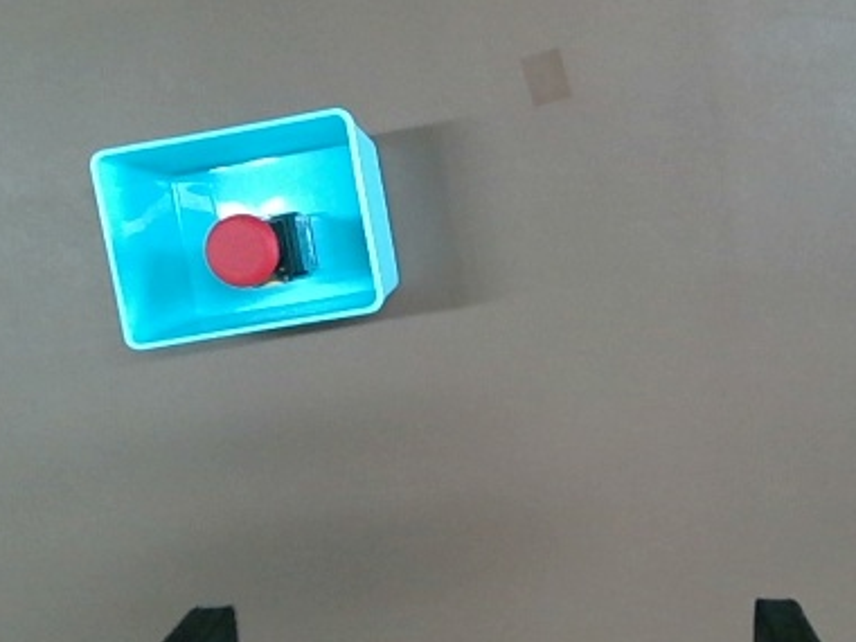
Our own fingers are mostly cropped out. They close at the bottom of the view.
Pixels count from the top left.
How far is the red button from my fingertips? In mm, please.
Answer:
340 mm
